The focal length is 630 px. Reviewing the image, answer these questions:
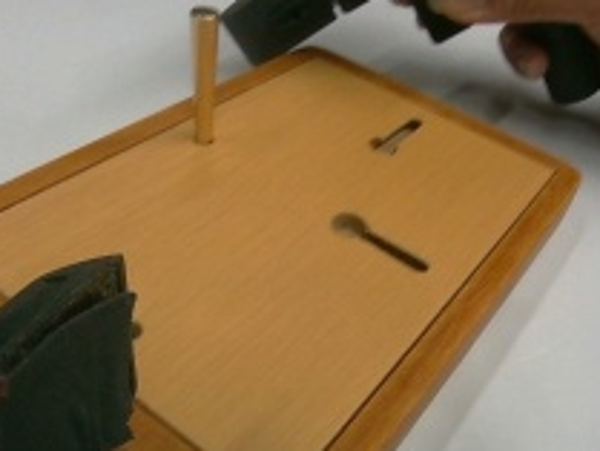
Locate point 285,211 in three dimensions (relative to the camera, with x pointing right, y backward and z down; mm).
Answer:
(-4, -179, -4)

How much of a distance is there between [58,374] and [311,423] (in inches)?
2.64

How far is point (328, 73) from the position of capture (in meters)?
0.244

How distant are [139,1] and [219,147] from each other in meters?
0.160

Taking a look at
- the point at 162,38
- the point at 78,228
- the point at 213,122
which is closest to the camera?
the point at 78,228

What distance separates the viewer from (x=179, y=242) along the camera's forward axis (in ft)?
0.540

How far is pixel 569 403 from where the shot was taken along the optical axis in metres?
0.163

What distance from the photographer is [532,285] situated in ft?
0.651

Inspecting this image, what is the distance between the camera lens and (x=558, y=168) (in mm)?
213

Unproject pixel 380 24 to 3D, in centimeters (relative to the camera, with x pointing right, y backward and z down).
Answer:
(4.3, -33.8, -10.7)

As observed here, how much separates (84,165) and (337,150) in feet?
0.253

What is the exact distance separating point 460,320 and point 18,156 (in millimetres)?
157

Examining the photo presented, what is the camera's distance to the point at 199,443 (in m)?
0.122

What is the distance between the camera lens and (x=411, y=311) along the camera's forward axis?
0.154 m

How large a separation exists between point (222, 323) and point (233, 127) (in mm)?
83

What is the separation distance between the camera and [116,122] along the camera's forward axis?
241 millimetres

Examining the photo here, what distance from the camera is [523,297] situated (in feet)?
0.634

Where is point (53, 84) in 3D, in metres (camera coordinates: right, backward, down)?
(-0.097, -0.255, -0.055)

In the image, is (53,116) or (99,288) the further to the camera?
(53,116)

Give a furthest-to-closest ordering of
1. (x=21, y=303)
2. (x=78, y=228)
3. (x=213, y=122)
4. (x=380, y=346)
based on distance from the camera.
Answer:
(x=213, y=122), (x=78, y=228), (x=380, y=346), (x=21, y=303)

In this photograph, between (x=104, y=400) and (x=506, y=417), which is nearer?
(x=104, y=400)

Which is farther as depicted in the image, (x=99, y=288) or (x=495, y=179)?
(x=495, y=179)

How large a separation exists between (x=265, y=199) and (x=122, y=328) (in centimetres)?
9.9
